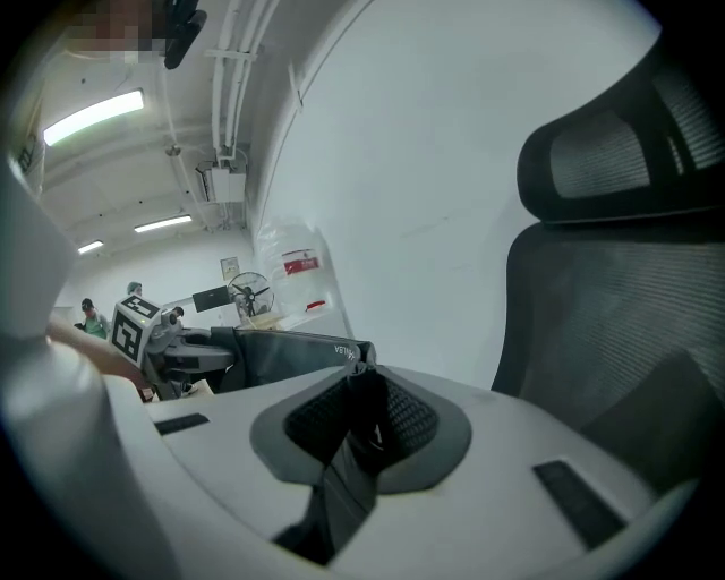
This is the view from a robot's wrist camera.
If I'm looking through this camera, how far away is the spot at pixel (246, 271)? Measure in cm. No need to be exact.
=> That's 432 cm.
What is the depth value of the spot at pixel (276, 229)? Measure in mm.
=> The spot at pixel (276, 229) sits about 758 mm away.
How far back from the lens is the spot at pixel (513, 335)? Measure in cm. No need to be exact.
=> Somewhere near 26 cm.
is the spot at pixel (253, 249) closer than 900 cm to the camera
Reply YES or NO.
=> YES.
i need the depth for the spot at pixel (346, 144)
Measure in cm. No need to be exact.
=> About 57 cm.
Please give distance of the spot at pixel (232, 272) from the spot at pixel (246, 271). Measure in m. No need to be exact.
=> They're about 0.38 m apart.
